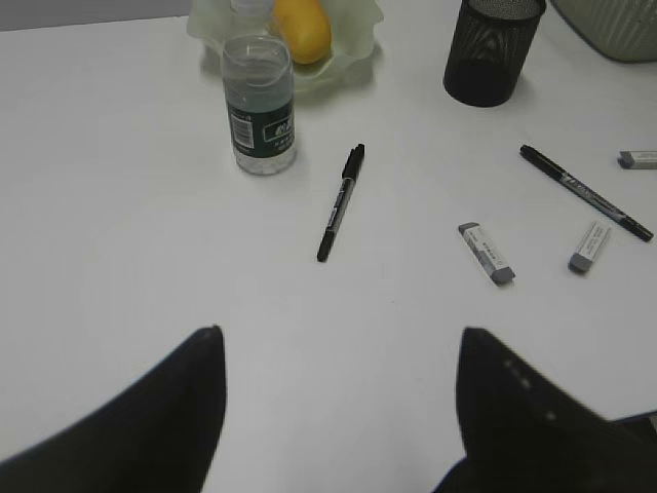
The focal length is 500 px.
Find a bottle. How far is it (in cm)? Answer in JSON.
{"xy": [257, 61], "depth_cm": 39.0}
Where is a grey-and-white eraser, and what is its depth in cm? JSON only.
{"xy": [596, 236], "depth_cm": 43.2}
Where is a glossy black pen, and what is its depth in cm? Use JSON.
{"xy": [352, 168], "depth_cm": 47.4}
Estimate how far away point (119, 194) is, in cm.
45.9
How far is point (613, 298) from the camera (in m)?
0.408
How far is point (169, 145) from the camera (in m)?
0.500
